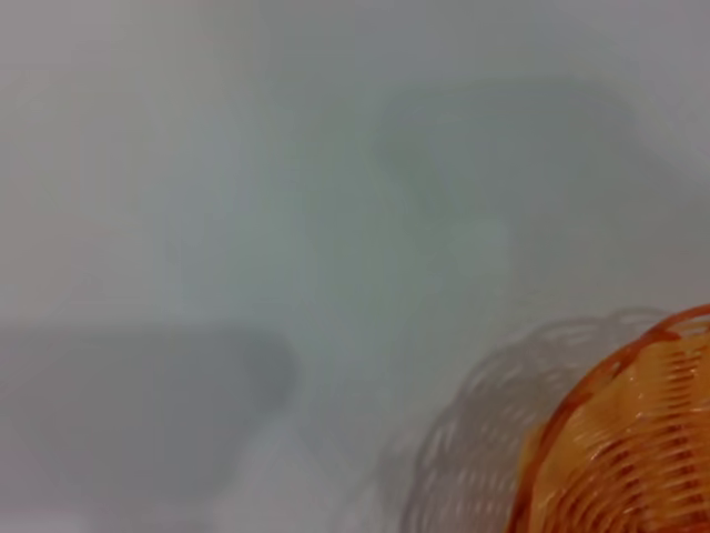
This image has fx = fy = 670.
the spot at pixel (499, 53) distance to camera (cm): 27.7
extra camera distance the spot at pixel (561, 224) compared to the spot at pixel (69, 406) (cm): 5.8
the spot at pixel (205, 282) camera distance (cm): 21.8
